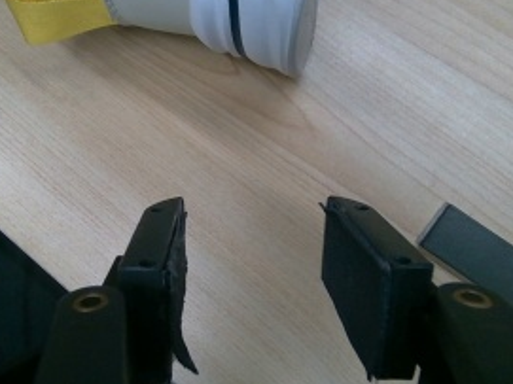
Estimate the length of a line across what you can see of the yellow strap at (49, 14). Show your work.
Real size ≈ 3.4 cm
Edge pixels: (14, 14), (108, 14)
Size in pixels = 108 − 14 = 94 px
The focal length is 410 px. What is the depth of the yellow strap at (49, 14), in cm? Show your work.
Depth = focal length × real size ÷ size in pixels = 410 × 3.4 ÷ 94 = 14.8 cm
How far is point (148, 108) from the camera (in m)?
0.181
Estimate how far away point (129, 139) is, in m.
0.181
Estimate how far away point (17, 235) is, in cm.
18.2
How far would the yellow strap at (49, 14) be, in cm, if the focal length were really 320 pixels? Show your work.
Depth = focal length × real size ÷ size in pixels = 320 × 3.4 ÷ 94 = 11.6 cm
